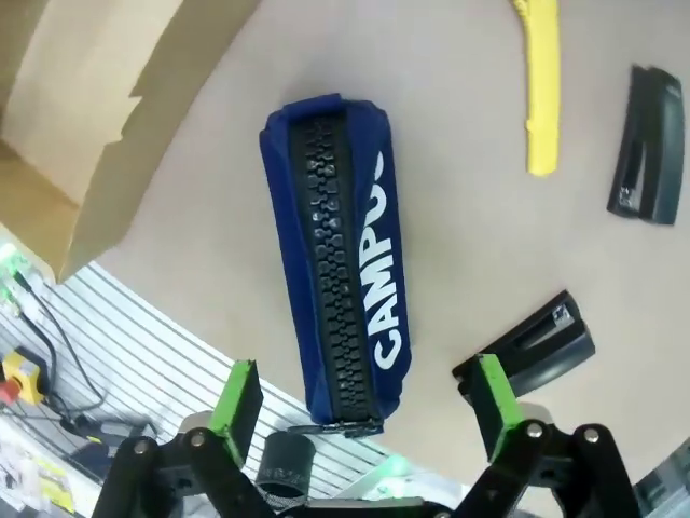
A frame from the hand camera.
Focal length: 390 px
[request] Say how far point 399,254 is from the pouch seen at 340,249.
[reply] 95 mm
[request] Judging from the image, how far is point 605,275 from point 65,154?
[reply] 455 mm
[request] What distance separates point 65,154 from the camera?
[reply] 249 mm
